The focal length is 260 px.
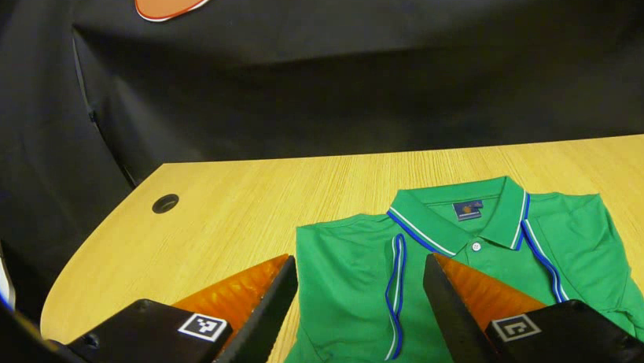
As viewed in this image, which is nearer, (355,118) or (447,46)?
(447,46)

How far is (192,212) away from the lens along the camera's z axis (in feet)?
1.118

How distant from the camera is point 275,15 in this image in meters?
0.281

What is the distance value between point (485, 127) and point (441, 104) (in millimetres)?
81

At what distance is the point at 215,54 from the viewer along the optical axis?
1.094ft

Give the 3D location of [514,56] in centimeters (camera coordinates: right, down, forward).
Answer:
(25.8, -19.3, 22.7)

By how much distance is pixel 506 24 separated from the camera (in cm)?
20.3

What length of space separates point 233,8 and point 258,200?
332 millimetres

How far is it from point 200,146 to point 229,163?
0.251ft

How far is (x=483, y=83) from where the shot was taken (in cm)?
26.7

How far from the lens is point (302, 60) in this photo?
0.314 meters

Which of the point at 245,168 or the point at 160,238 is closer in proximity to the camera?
the point at 160,238

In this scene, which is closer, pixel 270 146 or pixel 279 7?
pixel 279 7

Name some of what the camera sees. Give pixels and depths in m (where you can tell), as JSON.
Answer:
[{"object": "shirt", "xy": [348, 276]}, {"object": "table", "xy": [238, 205], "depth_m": 0.334}, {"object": "collar", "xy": [466, 213]}]

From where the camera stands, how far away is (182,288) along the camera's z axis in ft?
0.724

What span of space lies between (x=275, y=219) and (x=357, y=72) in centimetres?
24.1

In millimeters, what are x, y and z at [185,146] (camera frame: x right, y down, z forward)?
(-290, -74, 469)

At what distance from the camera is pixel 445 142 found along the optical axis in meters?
0.335
